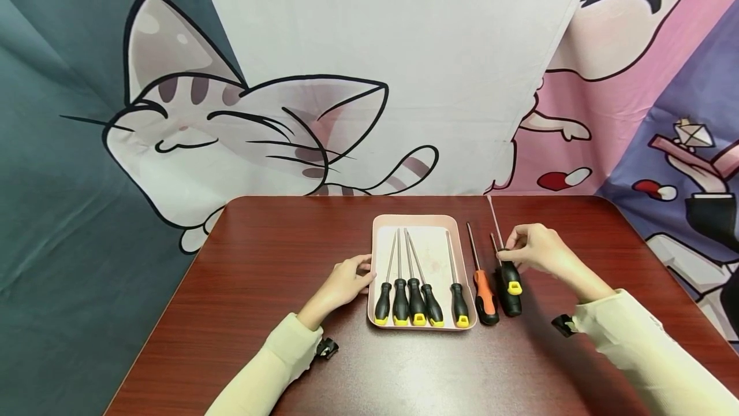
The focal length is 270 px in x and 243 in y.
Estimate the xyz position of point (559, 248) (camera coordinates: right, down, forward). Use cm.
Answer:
(26.7, 6.2, 38.2)

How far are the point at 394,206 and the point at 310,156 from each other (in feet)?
0.839

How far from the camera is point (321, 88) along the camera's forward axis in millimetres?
478

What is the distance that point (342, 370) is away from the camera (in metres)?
0.444

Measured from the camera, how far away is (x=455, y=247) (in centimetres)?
56.7

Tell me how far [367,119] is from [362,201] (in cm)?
26.9

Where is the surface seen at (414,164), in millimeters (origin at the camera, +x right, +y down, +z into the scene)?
(100, -114, 624)

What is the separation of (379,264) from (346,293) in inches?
5.88

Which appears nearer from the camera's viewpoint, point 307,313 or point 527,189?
point 307,313

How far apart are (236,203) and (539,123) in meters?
0.754

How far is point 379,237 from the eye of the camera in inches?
24.22

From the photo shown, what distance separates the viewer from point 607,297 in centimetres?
32.4

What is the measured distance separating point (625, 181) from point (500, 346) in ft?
1.572

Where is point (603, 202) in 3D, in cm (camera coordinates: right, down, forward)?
(58.4, -1.8, 67.7)

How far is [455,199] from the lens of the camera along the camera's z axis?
0.731 metres

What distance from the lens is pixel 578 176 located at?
646mm

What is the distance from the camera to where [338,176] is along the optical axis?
26.38 inches

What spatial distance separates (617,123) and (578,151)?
0.122 m

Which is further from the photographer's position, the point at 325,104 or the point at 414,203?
the point at 414,203

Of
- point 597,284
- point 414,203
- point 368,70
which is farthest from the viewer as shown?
point 414,203

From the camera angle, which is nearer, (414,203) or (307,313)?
(307,313)

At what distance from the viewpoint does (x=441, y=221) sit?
0.654 m

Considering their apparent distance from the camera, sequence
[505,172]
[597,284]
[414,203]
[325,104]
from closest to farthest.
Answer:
[597,284] < [325,104] < [505,172] < [414,203]
